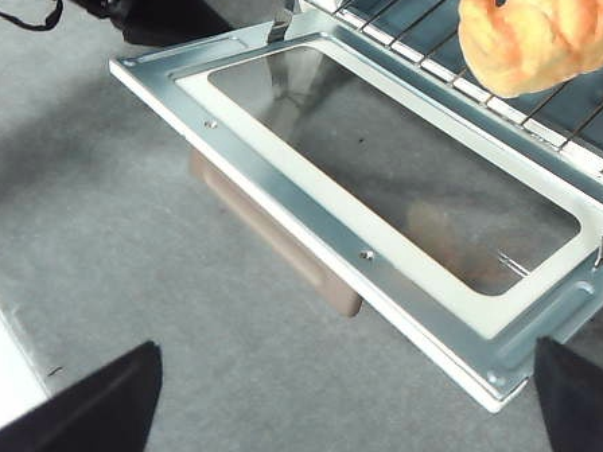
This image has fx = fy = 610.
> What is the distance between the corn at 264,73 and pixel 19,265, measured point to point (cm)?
I can't tell, because I don't see any corn.
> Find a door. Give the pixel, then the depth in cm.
350,202, 28.8 cm
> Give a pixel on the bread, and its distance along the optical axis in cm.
572,15, 28.0 cm
